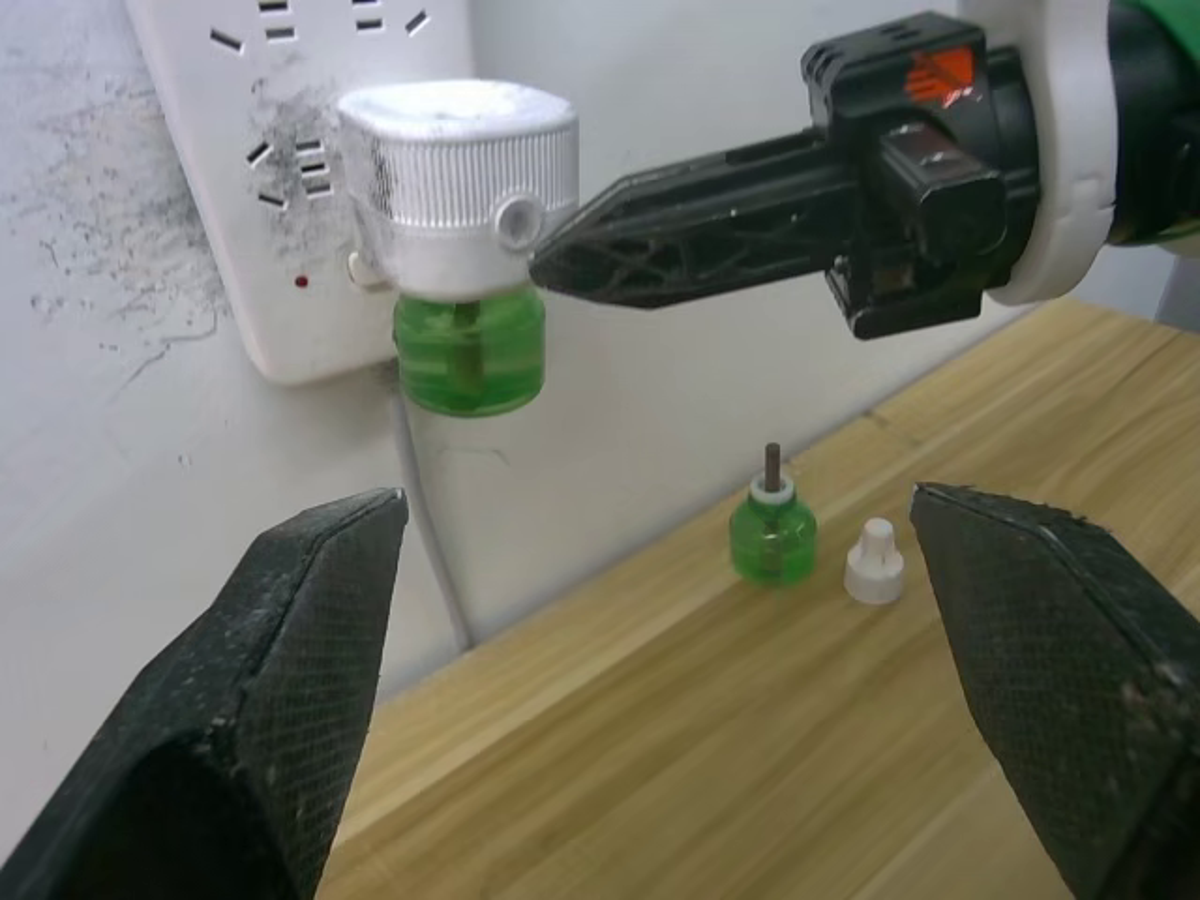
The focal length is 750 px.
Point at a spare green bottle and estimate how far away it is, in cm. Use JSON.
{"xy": [769, 535], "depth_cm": 37.1}
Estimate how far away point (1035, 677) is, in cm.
7.4
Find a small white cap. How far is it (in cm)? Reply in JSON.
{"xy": [872, 559], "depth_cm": 35.9}
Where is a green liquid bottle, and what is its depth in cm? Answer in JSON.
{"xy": [471, 349], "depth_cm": 19.9}
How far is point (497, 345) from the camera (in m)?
0.199
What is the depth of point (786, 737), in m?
0.305
